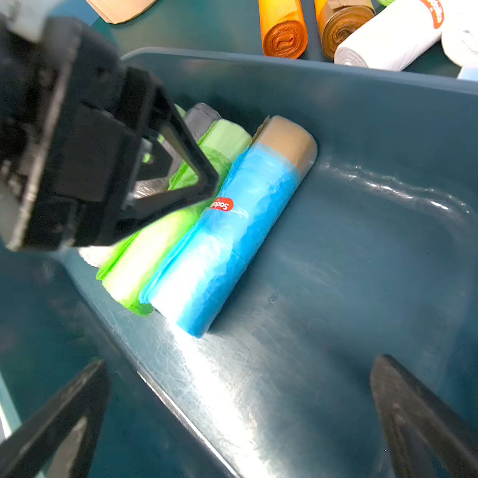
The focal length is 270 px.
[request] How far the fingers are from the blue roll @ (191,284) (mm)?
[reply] The fingertips are 78 millimeters from the blue roll @ (191,284).
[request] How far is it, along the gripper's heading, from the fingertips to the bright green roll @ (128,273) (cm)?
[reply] Around 9.1 centimeters to go.
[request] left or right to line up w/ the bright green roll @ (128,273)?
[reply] Looks like left.
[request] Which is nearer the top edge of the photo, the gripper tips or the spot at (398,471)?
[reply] The gripper tips are nearer the top of the photo than the spot at (398,471).
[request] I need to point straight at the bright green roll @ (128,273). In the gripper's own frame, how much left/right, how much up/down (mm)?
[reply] To line the gripper up with the bright green roll @ (128,273) in its own frame, it should move 76 millimeters to the left and 22 millimeters down.
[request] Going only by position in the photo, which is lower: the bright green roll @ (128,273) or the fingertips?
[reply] In the photo, the fingertips appear lower than the bright green roll @ (128,273).
